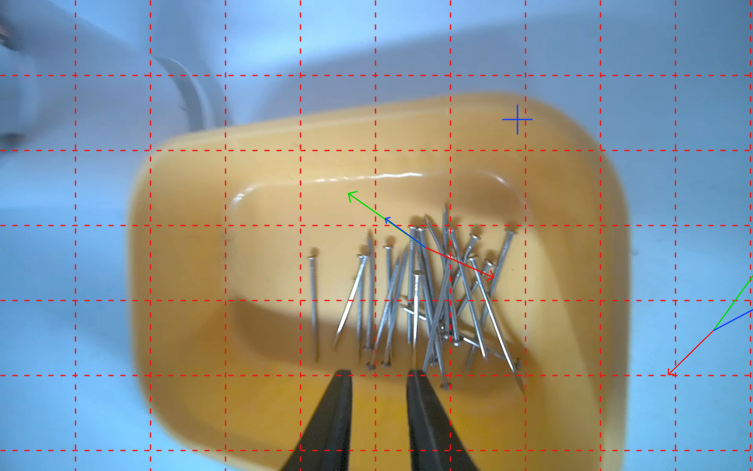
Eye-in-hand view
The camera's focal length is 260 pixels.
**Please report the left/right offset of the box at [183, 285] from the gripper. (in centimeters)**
Left: 13.4 cm.

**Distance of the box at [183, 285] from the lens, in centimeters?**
18.0 cm.

